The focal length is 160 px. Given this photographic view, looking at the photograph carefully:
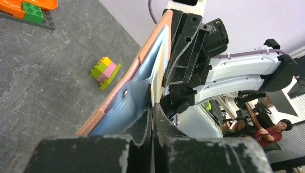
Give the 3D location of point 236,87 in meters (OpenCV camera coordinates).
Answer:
(0.233, 0.002, 0.443)

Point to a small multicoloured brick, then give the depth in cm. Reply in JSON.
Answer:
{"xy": [107, 71], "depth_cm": 39.4}

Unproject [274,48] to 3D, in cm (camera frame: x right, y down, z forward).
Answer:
(30.5, -9.9, 39.2)

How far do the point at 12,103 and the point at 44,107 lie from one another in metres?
0.04

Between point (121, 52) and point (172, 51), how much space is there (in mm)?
380

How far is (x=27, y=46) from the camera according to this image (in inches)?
11.90

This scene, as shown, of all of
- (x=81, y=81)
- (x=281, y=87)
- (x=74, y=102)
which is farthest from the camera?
(x=281, y=87)

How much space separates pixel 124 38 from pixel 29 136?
47.8 centimetres

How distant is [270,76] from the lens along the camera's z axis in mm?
408

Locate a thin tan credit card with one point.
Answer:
[156, 81]

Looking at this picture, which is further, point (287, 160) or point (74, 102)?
point (287, 160)

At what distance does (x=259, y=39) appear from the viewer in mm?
649

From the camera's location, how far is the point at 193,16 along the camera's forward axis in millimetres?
220

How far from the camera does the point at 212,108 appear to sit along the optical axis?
3.238ft

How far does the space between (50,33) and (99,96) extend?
0.19m

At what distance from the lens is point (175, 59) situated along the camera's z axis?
200 mm

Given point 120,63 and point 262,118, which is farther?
point 262,118

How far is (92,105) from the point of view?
0.35 m

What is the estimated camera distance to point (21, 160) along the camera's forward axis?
8.53 inches
